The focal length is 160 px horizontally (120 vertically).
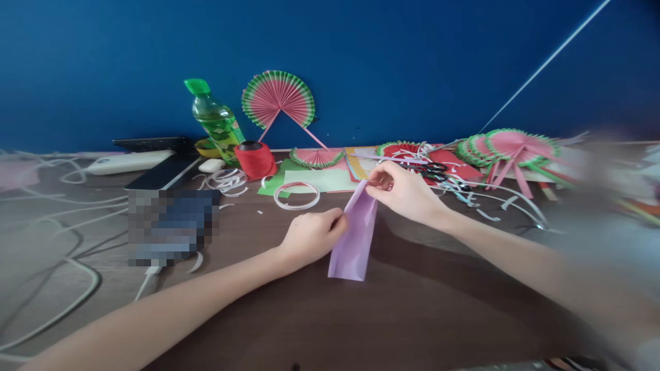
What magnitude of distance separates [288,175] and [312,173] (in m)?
0.054

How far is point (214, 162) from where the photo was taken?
1.250ft

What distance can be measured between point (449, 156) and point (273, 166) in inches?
16.79

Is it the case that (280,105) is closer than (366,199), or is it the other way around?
(366,199)

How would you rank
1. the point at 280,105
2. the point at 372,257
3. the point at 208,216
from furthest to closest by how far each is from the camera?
the point at 280,105, the point at 208,216, the point at 372,257

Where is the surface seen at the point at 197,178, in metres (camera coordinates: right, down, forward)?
(-0.281, -0.025, 0.365)

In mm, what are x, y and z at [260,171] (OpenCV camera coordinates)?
(-133, -43, 344)

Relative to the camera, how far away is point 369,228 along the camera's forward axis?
21.2 cm

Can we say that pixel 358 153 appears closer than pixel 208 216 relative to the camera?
No

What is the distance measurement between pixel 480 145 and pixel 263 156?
19.94 inches

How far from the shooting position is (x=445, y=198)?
1.070ft

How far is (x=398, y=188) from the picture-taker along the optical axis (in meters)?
0.206

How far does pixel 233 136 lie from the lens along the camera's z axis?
32.9 centimetres

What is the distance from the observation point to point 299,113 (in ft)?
1.184

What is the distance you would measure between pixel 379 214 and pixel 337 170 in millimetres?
162

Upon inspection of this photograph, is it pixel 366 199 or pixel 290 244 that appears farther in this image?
pixel 366 199

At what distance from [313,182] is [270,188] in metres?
0.089

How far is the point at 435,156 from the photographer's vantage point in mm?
405

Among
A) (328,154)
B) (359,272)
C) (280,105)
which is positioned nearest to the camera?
(359,272)

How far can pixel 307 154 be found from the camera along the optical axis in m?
0.421

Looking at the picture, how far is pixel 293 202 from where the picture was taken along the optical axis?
313 millimetres

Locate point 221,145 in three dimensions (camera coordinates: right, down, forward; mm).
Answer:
(-211, -114, 339)

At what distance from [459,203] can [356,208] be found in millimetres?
231
